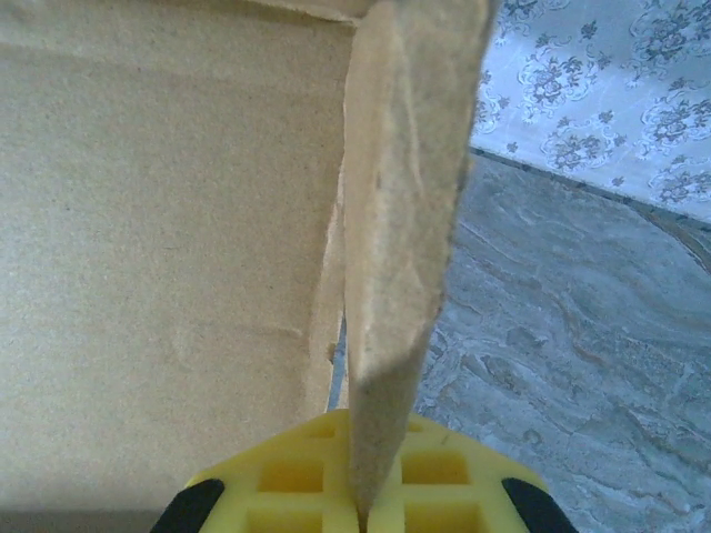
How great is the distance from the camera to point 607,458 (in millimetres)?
330

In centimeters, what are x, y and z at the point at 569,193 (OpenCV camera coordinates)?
(22.1, -7.6, 44.9)

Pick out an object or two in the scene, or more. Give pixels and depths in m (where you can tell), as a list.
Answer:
- flowered wall (600,78): 0.362 m
- paper box (168,244)
- grey marbled table (554,333): 0.372 m

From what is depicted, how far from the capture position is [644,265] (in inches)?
16.56

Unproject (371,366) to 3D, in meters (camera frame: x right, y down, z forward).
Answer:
(0.002, 0.014, 0.059)

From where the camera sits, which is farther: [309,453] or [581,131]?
[581,131]

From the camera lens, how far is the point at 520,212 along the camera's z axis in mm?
427

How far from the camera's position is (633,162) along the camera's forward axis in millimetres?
424

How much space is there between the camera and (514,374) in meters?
0.350

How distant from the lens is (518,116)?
414 mm

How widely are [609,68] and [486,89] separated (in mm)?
100

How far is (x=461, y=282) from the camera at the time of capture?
1.251 feet

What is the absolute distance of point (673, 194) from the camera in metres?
0.444

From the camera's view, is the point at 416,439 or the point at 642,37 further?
the point at 642,37

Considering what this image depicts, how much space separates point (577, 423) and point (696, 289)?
7.96 inches

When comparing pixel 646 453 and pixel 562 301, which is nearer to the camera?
pixel 646 453

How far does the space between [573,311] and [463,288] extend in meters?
0.103

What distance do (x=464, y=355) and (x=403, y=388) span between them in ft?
1.008
